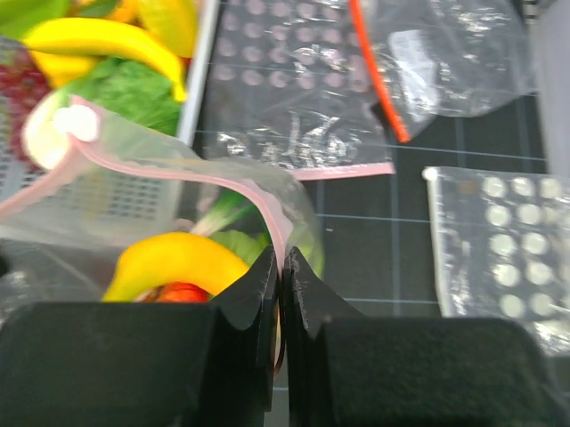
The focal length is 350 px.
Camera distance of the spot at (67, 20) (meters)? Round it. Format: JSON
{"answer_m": 0.36}
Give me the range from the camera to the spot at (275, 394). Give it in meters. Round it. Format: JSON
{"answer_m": 0.11}
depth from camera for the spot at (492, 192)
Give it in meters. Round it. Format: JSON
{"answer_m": 0.49}
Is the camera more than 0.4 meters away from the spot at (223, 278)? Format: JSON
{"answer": false}
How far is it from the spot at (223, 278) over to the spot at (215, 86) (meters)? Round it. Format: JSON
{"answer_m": 0.37}
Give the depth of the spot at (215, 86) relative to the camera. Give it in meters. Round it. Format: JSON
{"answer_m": 0.49}
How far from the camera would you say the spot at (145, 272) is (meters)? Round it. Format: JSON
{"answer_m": 0.20}
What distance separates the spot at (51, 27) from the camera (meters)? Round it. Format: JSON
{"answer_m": 0.35}
